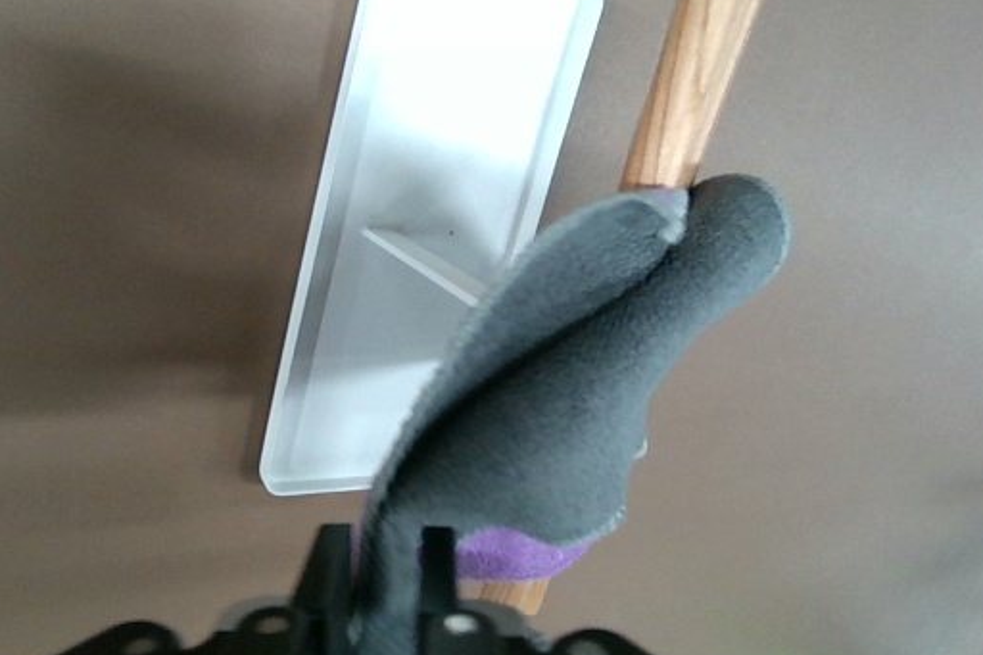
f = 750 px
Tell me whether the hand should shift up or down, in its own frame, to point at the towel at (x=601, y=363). For pointing at the towel at (x=601, y=363), the required vertical shift in the gripper's own frame is up.
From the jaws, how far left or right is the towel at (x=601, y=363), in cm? The lateral offset of the towel at (x=601, y=363) from the gripper fingertips is 4.8 centimeters to the right.
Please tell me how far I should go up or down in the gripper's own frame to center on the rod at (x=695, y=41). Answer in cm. In the end effector's frame, the vertical correction needed to align with the rod at (x=695, y=41) is 12.9 centimeters up.
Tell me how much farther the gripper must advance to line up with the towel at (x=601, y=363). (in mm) Along the gripper's pointing direction, the towel at (x=601, y=363) lies ahead of the fingertips by 7 millimeters.
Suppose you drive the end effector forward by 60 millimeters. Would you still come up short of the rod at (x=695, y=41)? no
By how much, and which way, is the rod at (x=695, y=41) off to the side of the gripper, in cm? Laterally, the rod at (x=695, y=41) lies away from the gripper tips by 7.6 centimeters to the right.
